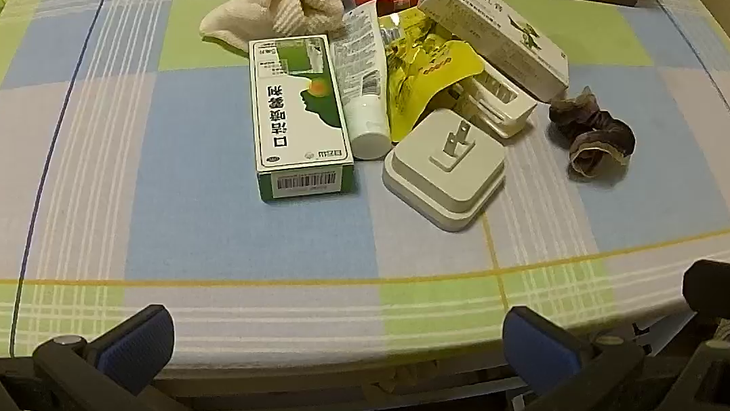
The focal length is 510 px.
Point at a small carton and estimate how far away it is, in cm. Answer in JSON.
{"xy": [301, 136], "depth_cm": 29.8}
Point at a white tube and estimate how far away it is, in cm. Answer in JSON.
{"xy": [358, 45], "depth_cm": 36.6}
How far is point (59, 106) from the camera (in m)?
0.345
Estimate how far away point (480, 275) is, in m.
0.288
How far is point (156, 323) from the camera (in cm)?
12.8
